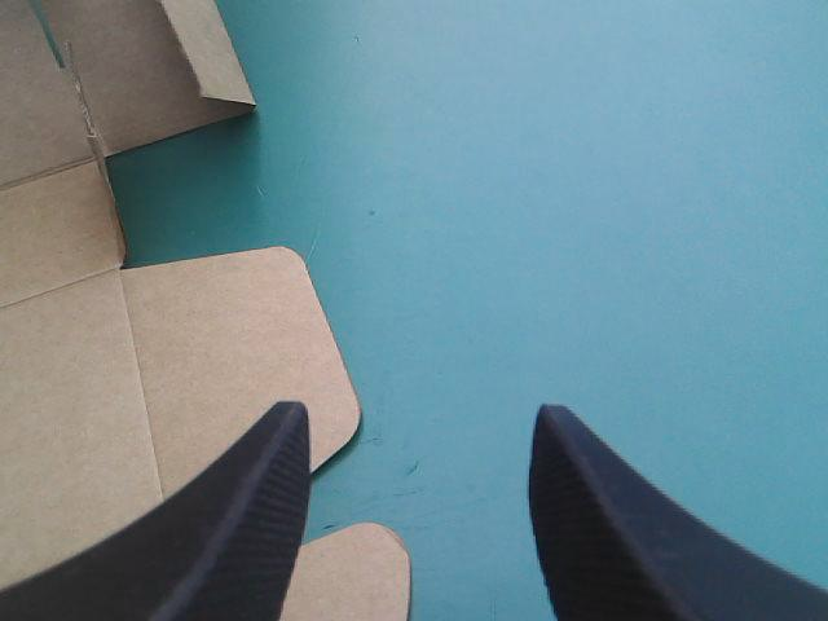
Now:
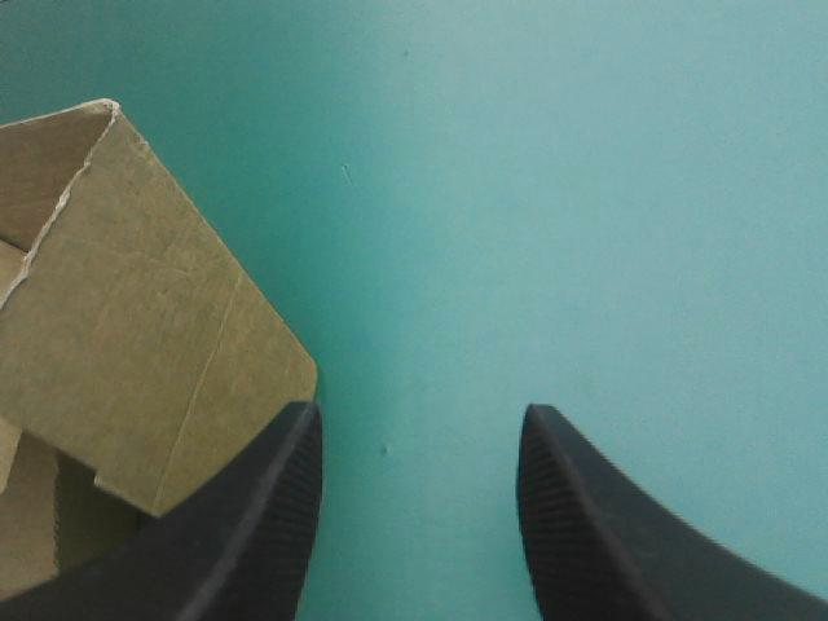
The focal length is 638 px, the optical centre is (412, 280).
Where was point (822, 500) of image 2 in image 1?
[727, 241]
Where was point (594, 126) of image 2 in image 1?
[562, 25]
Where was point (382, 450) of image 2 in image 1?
[377, 211]
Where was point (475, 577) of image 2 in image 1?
[452, 291]
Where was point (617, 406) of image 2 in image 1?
[573, 186]
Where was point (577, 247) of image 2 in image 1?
[546, 93]
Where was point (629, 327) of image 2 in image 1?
[584, 140]
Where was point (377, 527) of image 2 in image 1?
[369, 260]
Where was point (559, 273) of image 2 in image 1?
[532, 107]
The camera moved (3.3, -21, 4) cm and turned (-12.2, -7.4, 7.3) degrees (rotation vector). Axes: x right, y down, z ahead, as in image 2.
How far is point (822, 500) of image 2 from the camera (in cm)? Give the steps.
In image 1: (727, 241)
Lens distortion: small
Without the rotation = (727, 241) rotated by (12.2, 7.4, -7.3) degrees = (837, 41)
Shift in y = 41 - 500 = -459 px
Pixels from centre = 41 - 280 = -239 px
Depth = (focal length * move down - pixels from centre * move ahead) / shift = (638 * (-21) - (-239) * 4) / (-459) = (-13398 - (-956)) / (-459) = -12442 / (-459) = 27.1 cm
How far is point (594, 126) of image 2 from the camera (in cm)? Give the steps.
In image 1: (562, 25)
Lens distortion: small
Without the rotation = (562, 25) rotated by (12.2, 7.4, -7.3) degrees = (628, -192)
Shift in y = -192 - 126 = -318 px
Pixels from centre = -192 - 280 = -472 px
Depth = (focal length * move down - pixels from centre * move ahead) / shift = (638 * (-21) - (-472) * 4) / (-318) = (-13398 - (-1888)) / (-318) = -11510 / (-318) = 36.2 cm
